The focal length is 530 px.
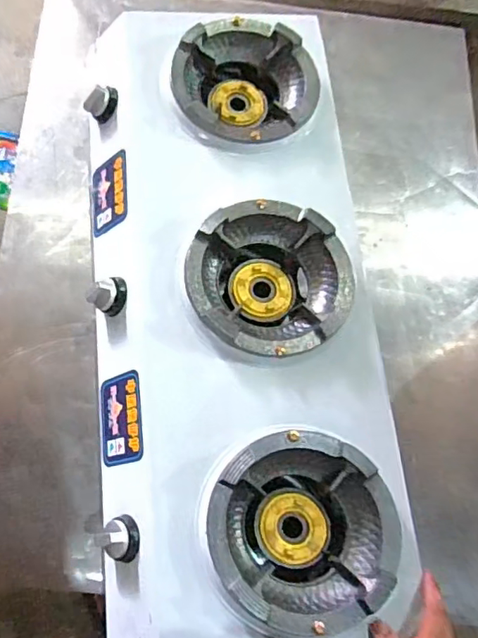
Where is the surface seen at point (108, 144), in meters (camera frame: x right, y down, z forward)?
(-0.204, -0.255, 0.801)

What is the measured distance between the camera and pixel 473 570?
0.73 meters

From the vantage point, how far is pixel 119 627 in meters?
0.57

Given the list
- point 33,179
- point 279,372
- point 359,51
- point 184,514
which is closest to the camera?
point 184,514

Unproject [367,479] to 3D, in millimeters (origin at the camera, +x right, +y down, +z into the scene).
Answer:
(138, 187, 627)

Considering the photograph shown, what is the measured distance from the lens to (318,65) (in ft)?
2.81

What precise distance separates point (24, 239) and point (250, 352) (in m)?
0.38

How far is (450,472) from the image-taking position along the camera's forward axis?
78.7cm

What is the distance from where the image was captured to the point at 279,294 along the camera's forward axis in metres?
0.74

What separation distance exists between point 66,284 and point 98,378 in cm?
15.4

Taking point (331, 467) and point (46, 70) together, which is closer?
point (331, 467)

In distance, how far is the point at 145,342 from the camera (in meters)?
0.66

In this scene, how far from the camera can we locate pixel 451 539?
29.58 inches

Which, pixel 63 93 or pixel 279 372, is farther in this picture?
pixel 63 93

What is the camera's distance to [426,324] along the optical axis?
2.849ft

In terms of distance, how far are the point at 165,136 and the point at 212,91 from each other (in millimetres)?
134

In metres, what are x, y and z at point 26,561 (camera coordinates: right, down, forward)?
(-0.269, 0.307, 0.606)

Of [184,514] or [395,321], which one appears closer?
[184,514]

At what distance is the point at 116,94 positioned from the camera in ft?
2.61

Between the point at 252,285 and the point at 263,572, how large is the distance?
361 millimetres

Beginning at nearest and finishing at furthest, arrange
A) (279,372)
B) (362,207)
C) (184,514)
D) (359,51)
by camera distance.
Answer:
(184,514)
(279,372)
(362,207)
(359,51)

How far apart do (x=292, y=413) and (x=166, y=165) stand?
37.9 centimetres

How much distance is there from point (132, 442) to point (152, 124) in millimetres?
445
